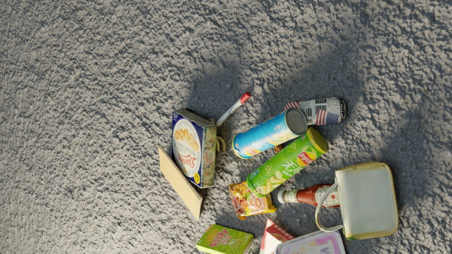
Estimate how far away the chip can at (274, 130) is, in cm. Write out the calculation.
Opposite edges: (233, 151), (306, 117)
Actual size parallel to the image plane ≈ 19.7 cm
Size in pixels = √((306 − 233)² + (151 − 117)²) = 81 px
Focal length ≈ 450 px
Depth = focal length × actual size ÷ size in pixels = 450 × 19.7 ÷ 81 = 109.4 cm
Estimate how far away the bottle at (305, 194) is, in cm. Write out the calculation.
Opposite edges: (277, 195), (338, 195)
Actual size parallel to the image plane ≈ 14.9 cm
Size in pixels = 338 − 277 = 61 px
Depth = focal length × actual size ÷ size in pixels = 450 × 14.9 ÷ 61 = 109.9 cm
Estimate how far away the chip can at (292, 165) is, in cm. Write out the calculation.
Opposite edges: (251, 190), (322, 136)
Actual size parallel to the image plane ≈ 22.1 cm
Size in pixels = √((322 − 251)² + (190 − 136)²) = 89 px
Depth = focal length × actual size ÷ size in pixels = 450 × 22.1 ÷ 89 = 111.7 cm
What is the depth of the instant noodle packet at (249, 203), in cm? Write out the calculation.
Opposite edges: (232, 204), (270, 195)
Actual size parallel to the image plane ≈ 10.6 cm
Size in pixels = √((270 − 232)² + (204 − 195)²) = 39 px
Depth = focal length × actual size ÷ size in pixels = 450 × 10.6 ÷ 39 = 122.3 cm
